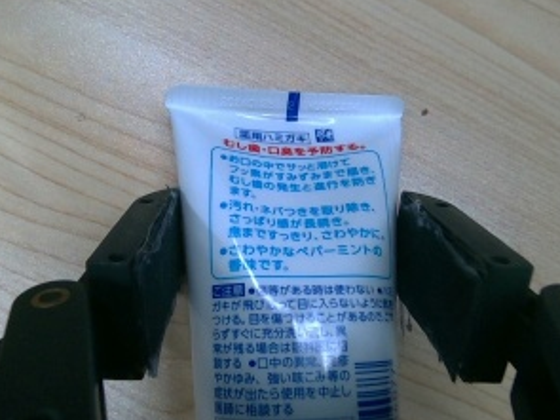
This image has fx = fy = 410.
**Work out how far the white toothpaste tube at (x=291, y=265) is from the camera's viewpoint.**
~3.4 inches.

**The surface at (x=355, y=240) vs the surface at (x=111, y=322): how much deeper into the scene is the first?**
~1.0 inches.

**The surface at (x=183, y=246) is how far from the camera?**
~3.4 inches.

